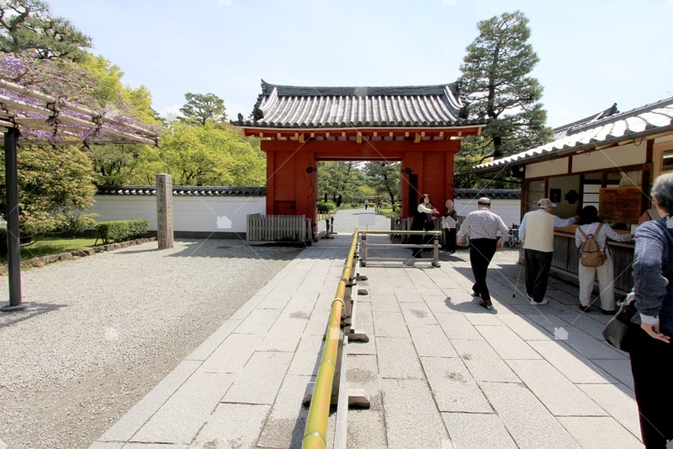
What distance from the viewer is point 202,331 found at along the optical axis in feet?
14.1

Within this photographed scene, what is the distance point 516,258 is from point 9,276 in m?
11.2

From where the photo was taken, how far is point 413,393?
2.76 meters

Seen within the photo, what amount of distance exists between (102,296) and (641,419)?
6987 millimetres

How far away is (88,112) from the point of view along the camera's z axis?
192 inches

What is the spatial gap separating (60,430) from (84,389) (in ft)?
1.89

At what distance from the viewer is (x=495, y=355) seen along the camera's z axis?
3.47 m

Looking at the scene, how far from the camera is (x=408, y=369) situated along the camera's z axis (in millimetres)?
3172

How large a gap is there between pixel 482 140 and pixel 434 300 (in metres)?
17.0

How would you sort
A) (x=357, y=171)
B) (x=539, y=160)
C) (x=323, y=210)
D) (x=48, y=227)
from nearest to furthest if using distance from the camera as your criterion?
(x=539, y=160), (x=48, y=227), (x=323, y=210), (x=357, y=171)

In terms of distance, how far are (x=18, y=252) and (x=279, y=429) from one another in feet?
17.0

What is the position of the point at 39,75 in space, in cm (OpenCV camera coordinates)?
(-377, -189, 430)

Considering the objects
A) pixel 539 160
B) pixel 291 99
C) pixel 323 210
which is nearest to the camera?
pixel 539 160

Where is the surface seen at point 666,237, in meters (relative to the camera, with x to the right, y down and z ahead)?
(1.81, 0.07, 1.85)

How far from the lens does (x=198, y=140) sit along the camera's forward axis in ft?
53.2

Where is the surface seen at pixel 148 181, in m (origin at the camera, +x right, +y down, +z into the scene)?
(-9.00, -2.05, 16.16)

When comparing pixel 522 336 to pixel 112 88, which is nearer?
pixel 522 336

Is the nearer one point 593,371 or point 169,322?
point 593,371

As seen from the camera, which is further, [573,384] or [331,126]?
[331,126]

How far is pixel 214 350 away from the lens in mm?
3631

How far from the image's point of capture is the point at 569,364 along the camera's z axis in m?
3.26

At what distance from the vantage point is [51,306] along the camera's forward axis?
17.3 feet

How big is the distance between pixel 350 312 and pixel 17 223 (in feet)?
16.5
